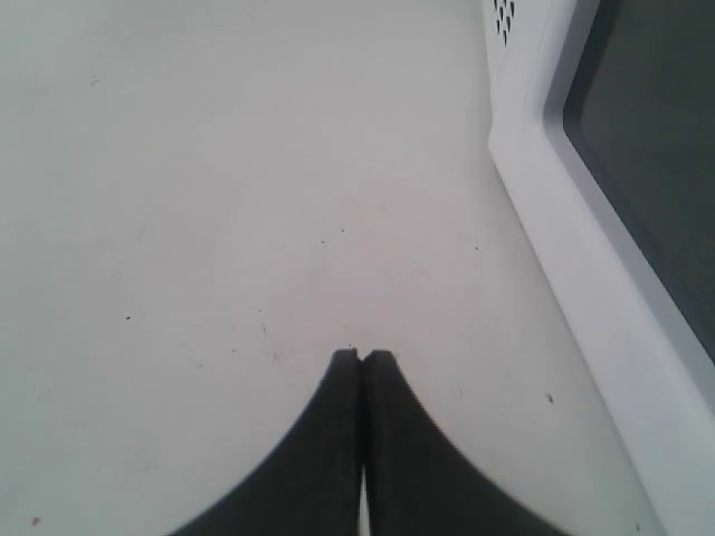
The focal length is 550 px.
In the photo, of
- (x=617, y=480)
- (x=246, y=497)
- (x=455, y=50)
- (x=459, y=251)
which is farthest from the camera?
(x=455, y=50)

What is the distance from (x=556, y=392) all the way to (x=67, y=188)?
291 mm

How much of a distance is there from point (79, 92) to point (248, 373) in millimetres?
291

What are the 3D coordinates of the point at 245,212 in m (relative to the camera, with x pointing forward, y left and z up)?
(0.322, 0.064, 0.018)

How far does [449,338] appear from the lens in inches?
10.24

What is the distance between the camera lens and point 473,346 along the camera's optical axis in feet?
0.84

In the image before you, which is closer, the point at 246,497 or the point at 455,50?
the point at 246,497

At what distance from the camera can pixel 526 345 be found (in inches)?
10.21

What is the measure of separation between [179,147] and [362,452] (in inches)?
12.39

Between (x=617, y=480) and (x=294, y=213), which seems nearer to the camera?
(x=617, y=480)

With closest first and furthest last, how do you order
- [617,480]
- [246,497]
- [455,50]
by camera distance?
[246,497], [617,480], [455,50]

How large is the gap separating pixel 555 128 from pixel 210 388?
21.9 centimetres

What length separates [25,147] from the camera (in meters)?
0.36

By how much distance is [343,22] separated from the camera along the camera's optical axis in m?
0.53

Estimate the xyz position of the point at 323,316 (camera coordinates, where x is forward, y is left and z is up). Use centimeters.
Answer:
(26.7, 1.6, -3.6)

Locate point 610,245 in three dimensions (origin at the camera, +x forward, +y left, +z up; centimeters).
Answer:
(23.2, -10.7, -0.1)

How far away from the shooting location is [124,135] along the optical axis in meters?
0.38

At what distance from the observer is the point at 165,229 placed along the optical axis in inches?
12.09

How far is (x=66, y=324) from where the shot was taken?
0.839 feet

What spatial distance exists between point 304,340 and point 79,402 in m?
0.10

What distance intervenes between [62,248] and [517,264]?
0.24m

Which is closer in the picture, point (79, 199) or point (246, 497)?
point (246, 497)

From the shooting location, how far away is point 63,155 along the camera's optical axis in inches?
13.95
